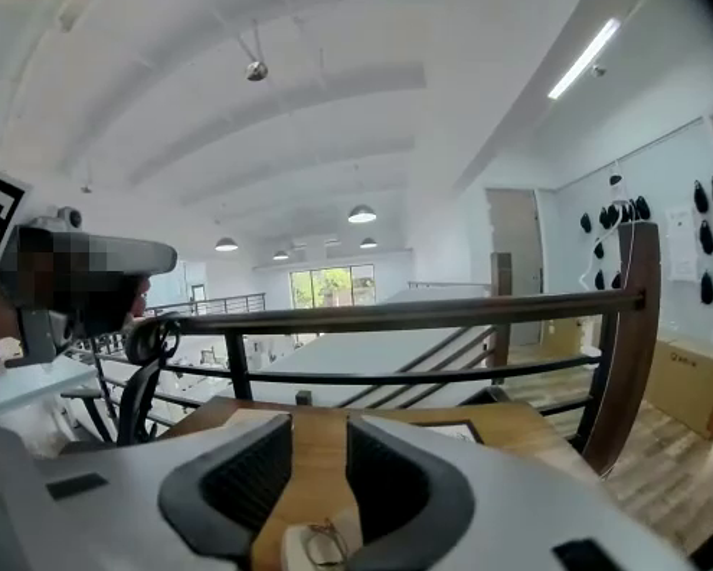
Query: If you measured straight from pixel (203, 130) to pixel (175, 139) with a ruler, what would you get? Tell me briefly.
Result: Pixel (175, 139) lies at a distance from pixel (203, 130) of about 0.51m.
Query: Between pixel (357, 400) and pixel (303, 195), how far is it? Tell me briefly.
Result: Pixel (303, 195) and pixel (357, 400) are 4.68m apart.
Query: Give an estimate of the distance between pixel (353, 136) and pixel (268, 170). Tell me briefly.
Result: The estimated distance from pixel (268, 170) to pixel (353, 136) is 1.76m.
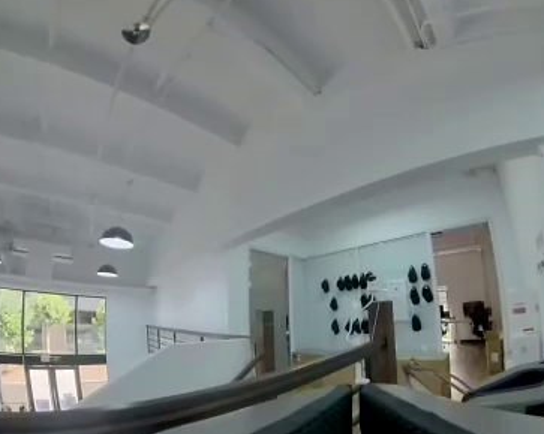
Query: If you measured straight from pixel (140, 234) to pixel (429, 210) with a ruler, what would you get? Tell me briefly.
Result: Pixel (429, 210) lies at a distance from pixel (140, 234) of about 6.33m.
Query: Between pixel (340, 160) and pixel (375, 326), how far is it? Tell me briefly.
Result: Pixel (375, 326) and pixel (340, 160) are 1.35m apart.
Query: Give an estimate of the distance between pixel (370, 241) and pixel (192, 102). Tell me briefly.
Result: The estimated distance from pixel (192, 102) to pixel (370, 241) is 3.23m.
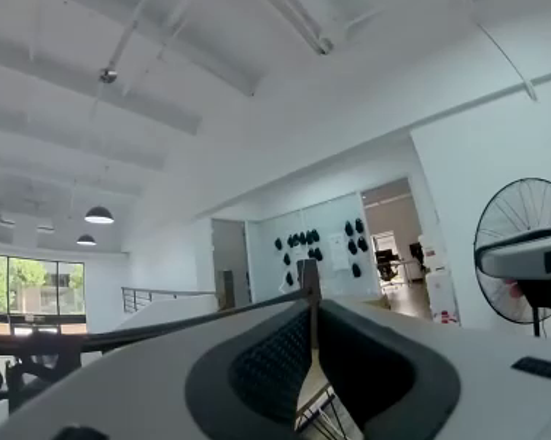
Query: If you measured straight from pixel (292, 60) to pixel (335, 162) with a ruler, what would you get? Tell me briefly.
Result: Pixel (335, 162) lies at a distance from pixel (292, 60) of about 1.51m.
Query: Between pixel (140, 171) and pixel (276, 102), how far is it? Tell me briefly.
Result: Pixel (276, 102) and pixel (140, 171) are 3.69m apart.
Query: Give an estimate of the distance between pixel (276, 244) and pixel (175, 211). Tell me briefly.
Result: The estimated distance from pixel (175, 211) to pixel (276, 244) is 2.10m.
